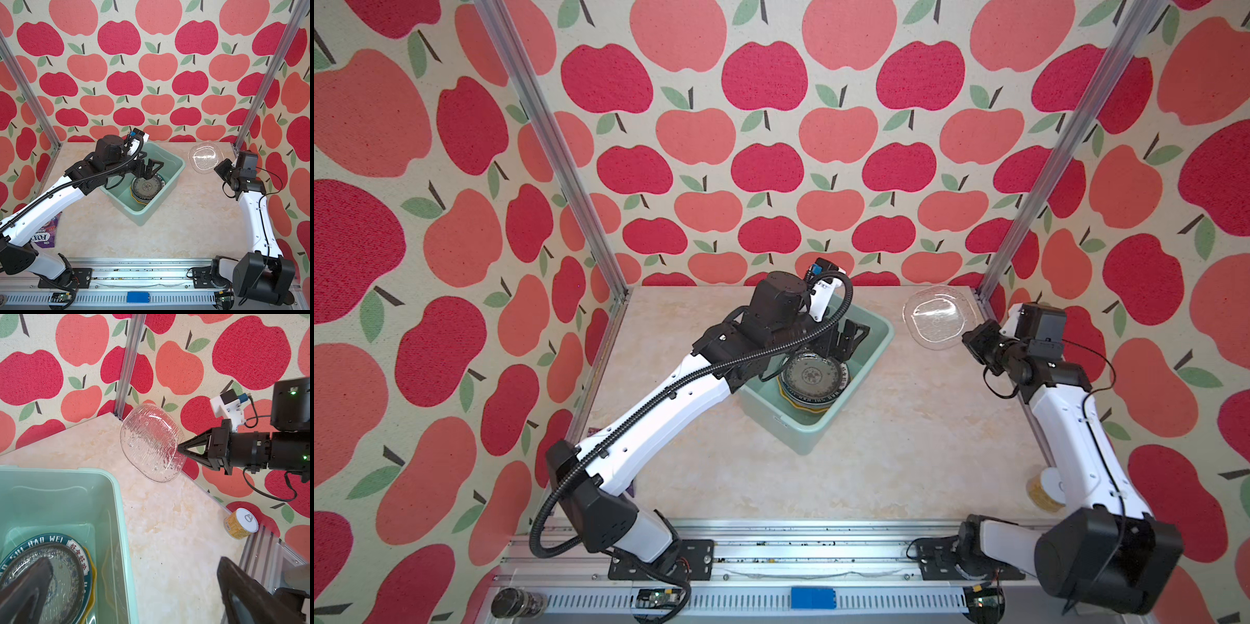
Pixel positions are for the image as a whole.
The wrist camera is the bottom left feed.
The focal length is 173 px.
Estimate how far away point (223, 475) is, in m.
0.647
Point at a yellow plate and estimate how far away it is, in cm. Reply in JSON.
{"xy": [95, 571], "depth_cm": 37.9}
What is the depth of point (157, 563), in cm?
45.1
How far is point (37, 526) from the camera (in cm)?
42.8
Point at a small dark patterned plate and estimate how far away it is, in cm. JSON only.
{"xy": [64, 571], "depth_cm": 36.0}
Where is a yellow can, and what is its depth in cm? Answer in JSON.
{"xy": [241, 523], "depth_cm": 52.5}
